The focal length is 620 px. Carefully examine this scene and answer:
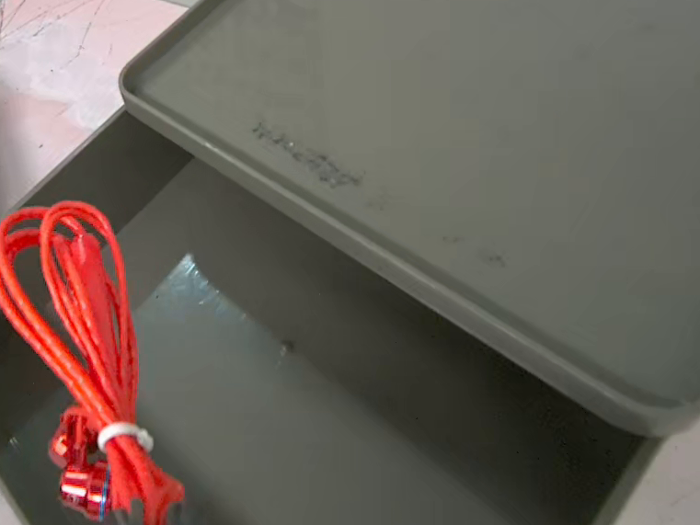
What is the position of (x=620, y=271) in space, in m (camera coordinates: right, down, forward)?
(0.065, 0.000, 0.193)

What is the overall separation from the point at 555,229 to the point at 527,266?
0.57 inches

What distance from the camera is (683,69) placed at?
9.20 inches

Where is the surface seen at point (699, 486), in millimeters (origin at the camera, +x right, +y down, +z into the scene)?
(155, 97, 381)

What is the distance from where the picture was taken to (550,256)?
19.6 cm

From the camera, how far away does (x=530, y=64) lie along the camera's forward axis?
0.238 meters

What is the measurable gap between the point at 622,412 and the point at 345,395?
3.52 inches

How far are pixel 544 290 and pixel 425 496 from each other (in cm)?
7.5

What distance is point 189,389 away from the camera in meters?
0.235

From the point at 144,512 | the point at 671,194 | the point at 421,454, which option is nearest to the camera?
the point at 144,512

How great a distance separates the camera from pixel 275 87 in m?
0.234

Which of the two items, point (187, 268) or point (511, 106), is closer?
point (511, 106)

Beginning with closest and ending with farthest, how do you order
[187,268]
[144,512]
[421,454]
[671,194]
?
[144,512]
[671,194]
[421,454]
[187,268]

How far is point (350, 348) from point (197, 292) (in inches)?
2.52

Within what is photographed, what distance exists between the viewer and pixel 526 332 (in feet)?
0.590

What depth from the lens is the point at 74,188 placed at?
232 millimetres

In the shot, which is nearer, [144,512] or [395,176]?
[144,512]

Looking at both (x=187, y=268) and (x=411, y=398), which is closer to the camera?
(x=411, y=398)

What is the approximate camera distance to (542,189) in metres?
0.208

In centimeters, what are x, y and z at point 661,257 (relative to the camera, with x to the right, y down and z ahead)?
(7.5, -0.3, 19.6)

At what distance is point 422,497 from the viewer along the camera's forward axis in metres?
0.221

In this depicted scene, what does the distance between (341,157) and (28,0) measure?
0.582 metres

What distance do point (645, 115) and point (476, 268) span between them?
0.075 metres
